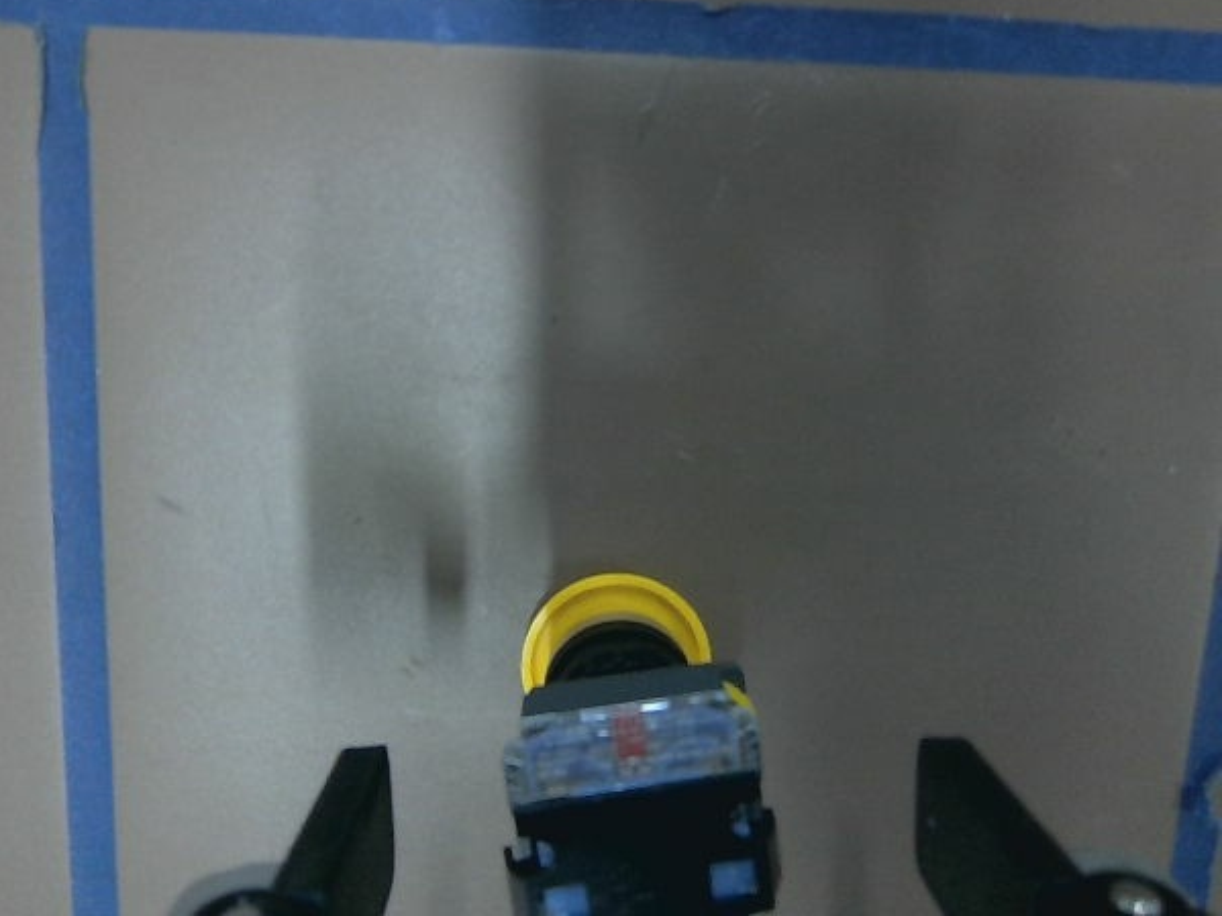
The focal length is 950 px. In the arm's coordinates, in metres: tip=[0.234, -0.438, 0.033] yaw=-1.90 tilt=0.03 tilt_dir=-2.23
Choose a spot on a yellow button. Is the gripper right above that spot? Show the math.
Yellow button: at (619, 751)
Going straight down, the gripper lands at: (648, 769)
Gap right in the image: about -0.006 m
Gap up in the image: about 0.016 m
Image right, in the arm's axes = (cos(yaw), sin(yaw)) = (cos(-1.90), sin(-1.90)) = (-0.323, -0.946)
Image up, in the arm's axes = (-sin(yaw), cos(yaw)) = (0.946, -0.323)
Move = gap right * image right + gap up * image up = -0.006 * (-0.323, -0.946) + 0.016 * (0.946, -0.323) = (0.017, 0.001) m
Target = tip + move = (0.234, -0.438) + (0.017, 0.001) = (0.251, -0.437) m
Length of the move = sqrt(0.017^2 + 0.001^2) = 0.017 m
Lined up (within 0.02 m)? 0.017 < 0.02, so yes
